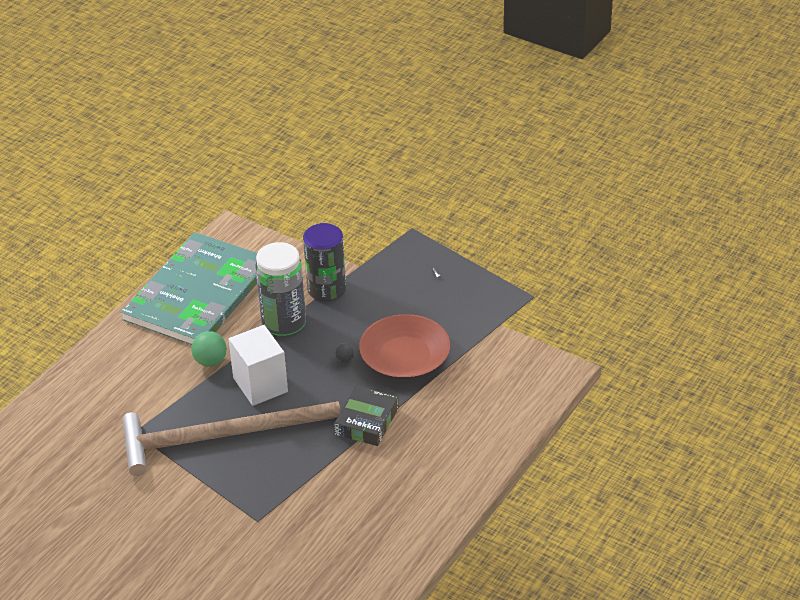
Question: What distance separates the jar at (280, 288) from the camera? No need to be exact. Answer in a sentence.
Answer: The image puts the jar at (280, 288) at a depth of 2.8 meters.

Question: Taking depth into account, what's the distance between the jar at (280, 288) and the can at (324, 261)? No need to be exact. Answer in a sentence.
Answer: A straight line from the jar at (280, 288) to the can at (324, 261) would be 0.1 meters long.

Question: Is the spot at (206, 213) further back in the scene than the box at (366, 415)?
Answer: Yep

Question: The can at (324, 261) is how far from the camera? No need to be exact. Answer in a sentence.
Answer: From the viewpoint of this photo, the can at (324, 261) is 2.8 meters away.

Question: Given the spot at (362, 396) and the spot at (582, 24), return the one closer to the camera. Answer in a sentence.
Answer: The nearer to the camera, of the spot at (362, 396) and the spot at (582, 24), is the spot at (362, 396).

Question: Estimate the distance between the camera and the spot at (378, 399). No need to be exact. Answer in a sentence.
Answer: The spot at (378, 399) has a depth from the camera of 2.7 meters.

